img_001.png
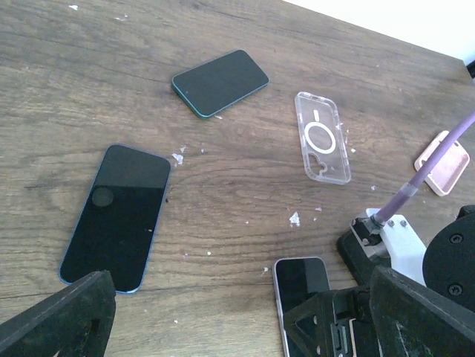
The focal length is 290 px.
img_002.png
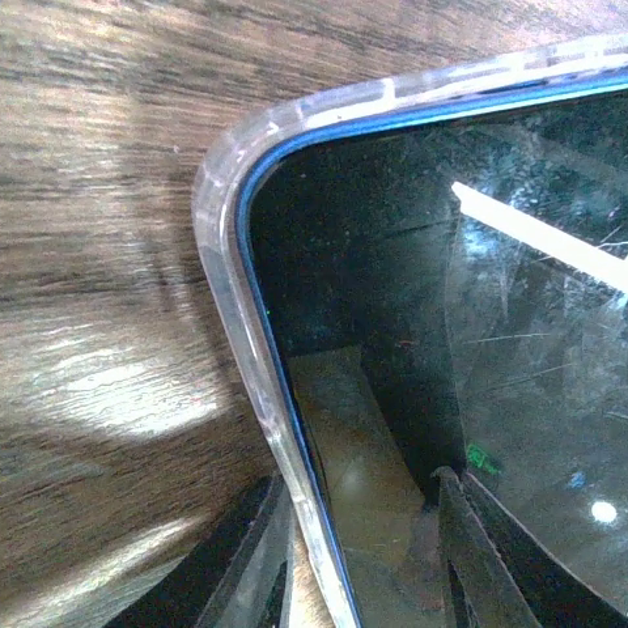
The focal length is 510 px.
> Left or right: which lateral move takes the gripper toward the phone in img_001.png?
Left
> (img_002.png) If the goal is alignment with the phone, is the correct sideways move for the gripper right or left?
Right
